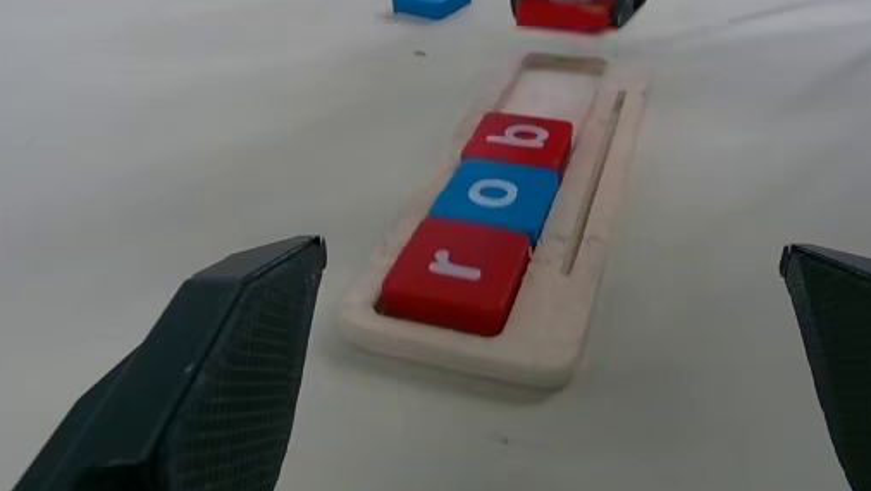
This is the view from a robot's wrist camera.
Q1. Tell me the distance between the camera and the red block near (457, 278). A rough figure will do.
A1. The red block near (457, 278) sits about 18cm away.

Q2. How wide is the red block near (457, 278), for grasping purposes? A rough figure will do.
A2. 3cm, roughly.

